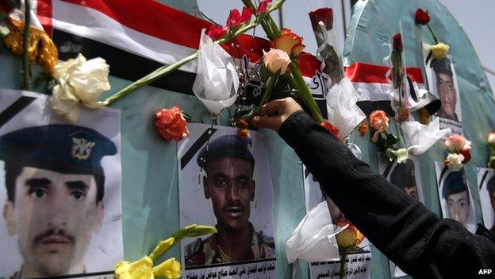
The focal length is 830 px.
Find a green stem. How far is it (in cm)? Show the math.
Location: (150, 78)
Edges: (105, 102), (198, 52)
Apparent span = sqrt((198 - 105)^2 + (102 - 52)^2) = 106 px
Real span ≈ 14.6 cm
Depth = focal length * real span / apparent span = 830 * 14.6 / 106 = 114.3 cm
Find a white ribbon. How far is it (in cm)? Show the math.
Location: (215, 76)
Edges: (205, 29), (219, 113)
Apparent span = sqrt((219 - 205)^2 + (113 - 29)^2) = 85 px
Real span ≈ 12.1 cm
Depth = focal length * real span / apparent span = 830 * 12.1 / 85 = 118.2 cm
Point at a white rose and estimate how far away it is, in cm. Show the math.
Location: (79, 86)
Edges: (57, 113), (101, 58)
Apparent span = sqrt((101 - 57)^2 + (113 - 58)^2) = 70 px
Real span ≈ 8.7 cm
Depth = focal length * real span / apparent span = 830 * 8.7 / 70 = 103.2 cm
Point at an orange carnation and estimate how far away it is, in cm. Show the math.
Location: (170, 124)
Edges: (159, 110), (183, 137)
Apparent span = sqrt((183 - 159)^2 + (137 - 110)^2) = 36 px
Real span ≈ 5.1 cm
Depth = focal length * real span / apparent span = 830 * 5.1 / 36 = 117.6 cm
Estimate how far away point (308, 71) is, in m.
1.464
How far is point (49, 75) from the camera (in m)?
1.041
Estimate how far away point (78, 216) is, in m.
1.051
